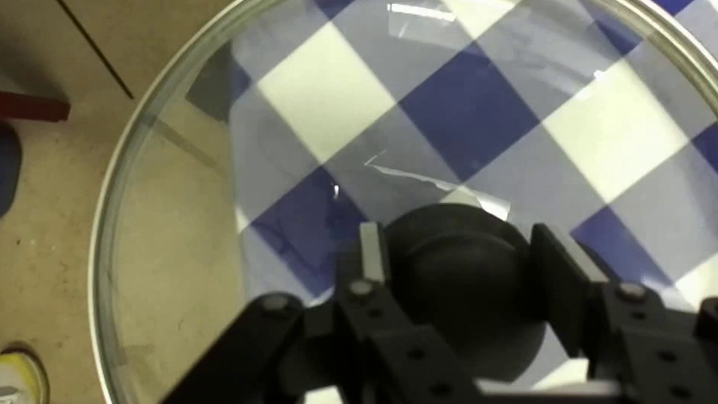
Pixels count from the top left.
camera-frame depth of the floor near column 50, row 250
1025mm
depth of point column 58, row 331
1041mm
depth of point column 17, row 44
986mm
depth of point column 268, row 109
233mm
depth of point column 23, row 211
1021mm
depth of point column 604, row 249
240mm
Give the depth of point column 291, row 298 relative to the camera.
119mm
